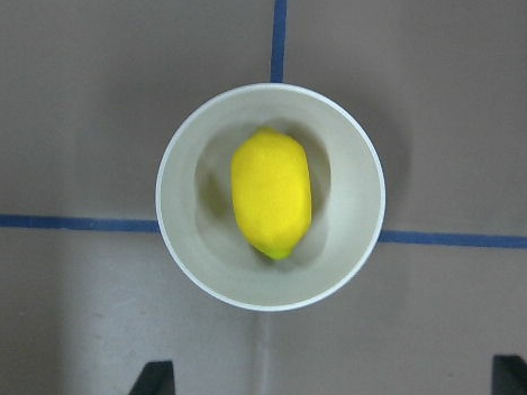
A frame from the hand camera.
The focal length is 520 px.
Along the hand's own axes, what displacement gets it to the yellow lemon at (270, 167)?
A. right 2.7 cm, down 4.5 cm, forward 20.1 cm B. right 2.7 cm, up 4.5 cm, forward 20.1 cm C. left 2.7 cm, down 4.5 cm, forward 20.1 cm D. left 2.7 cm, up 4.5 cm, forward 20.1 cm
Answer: D
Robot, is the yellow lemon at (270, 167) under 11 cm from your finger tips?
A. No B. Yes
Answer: A
